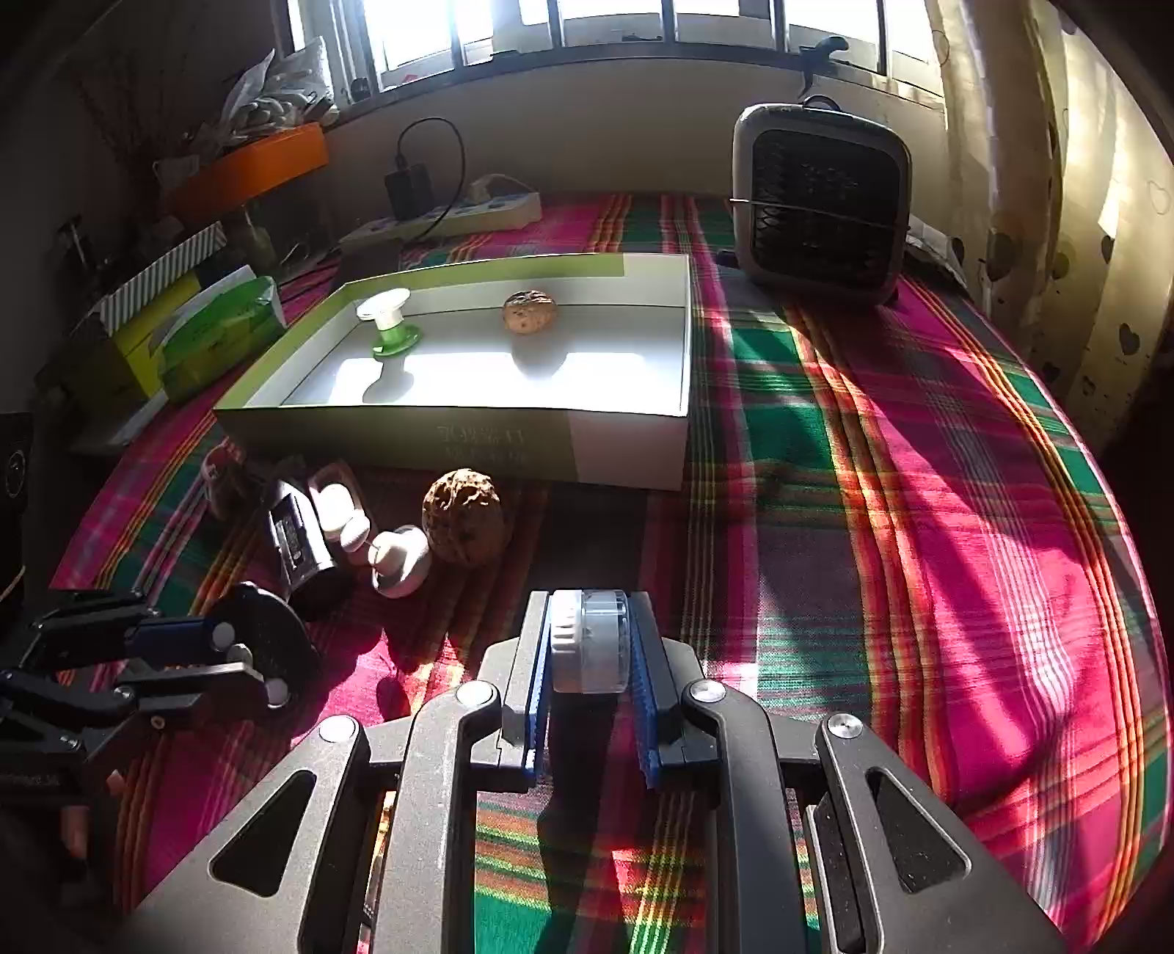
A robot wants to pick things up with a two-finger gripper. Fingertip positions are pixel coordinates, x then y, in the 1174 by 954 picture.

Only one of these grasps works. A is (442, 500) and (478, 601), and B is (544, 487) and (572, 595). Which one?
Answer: A

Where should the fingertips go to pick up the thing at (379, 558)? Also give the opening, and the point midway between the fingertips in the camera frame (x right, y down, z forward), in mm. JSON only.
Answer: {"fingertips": [[412, 515], [420, 622]], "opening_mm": 45, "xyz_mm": [-57, 24, 145]}

